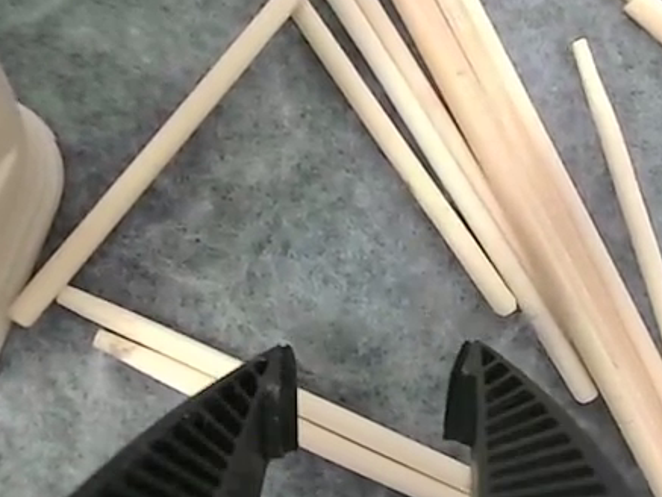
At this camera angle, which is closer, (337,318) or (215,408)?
(215,408)

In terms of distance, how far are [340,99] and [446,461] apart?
0.090 m

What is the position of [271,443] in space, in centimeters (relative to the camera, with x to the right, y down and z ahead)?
(-1.0, 3.3, 11.7)

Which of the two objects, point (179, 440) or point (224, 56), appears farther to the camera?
point (224, 56)

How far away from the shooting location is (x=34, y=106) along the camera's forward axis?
6.23 inches

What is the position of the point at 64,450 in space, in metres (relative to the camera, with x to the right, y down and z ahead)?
(-0.055, 0.042, 0.144)

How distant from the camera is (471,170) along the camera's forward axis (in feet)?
0.556

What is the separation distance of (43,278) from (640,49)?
6.64 inches

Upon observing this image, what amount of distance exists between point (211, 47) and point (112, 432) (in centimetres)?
9.2

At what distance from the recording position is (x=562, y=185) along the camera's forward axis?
0.173 m

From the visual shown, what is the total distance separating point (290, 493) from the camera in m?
0.150

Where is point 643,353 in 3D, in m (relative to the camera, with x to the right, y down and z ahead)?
(0.077, 0.026, 0.167)

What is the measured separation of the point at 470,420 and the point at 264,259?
0.213 ft

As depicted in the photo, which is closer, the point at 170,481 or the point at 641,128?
the point at 170,481

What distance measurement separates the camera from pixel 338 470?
15.3cm

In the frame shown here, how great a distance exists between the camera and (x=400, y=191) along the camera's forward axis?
0.169 m

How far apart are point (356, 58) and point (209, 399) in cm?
10.0

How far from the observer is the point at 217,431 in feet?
0.344

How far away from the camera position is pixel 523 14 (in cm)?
18.8

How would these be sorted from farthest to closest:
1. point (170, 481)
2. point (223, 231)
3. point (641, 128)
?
point (641, 128) > point (223, 231) > point (170, 481)

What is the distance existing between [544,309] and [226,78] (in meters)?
0.094

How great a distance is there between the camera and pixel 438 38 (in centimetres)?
17.4

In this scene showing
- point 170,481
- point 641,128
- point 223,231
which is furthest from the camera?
point 641,128
